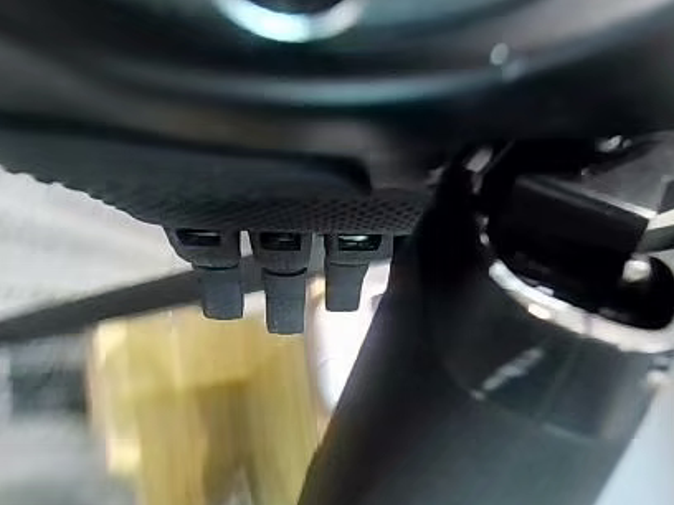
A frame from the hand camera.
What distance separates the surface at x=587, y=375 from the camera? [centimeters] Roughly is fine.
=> about 5 cm
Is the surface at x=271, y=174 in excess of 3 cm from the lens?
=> yep
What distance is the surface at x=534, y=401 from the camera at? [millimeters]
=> about 55 mm
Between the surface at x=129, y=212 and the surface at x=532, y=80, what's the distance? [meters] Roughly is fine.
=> about 0.06 m
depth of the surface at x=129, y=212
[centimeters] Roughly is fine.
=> about 8 cm
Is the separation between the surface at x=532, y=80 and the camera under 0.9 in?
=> nope
